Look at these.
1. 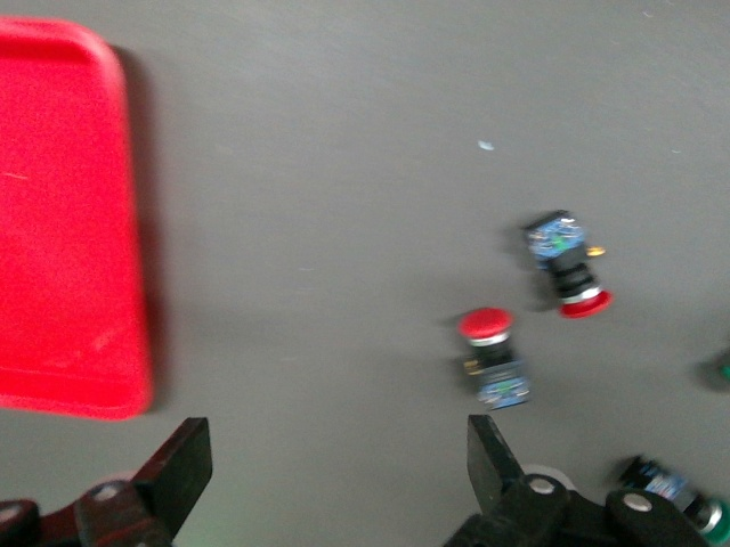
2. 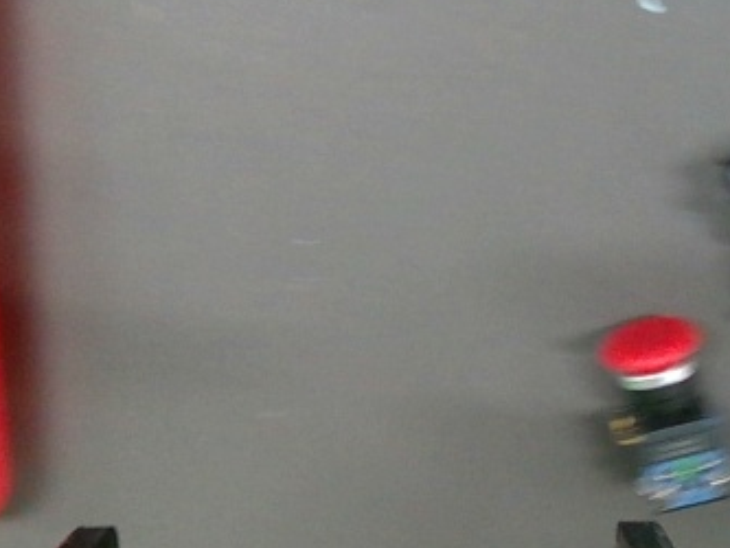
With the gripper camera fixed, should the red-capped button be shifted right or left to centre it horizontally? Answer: left
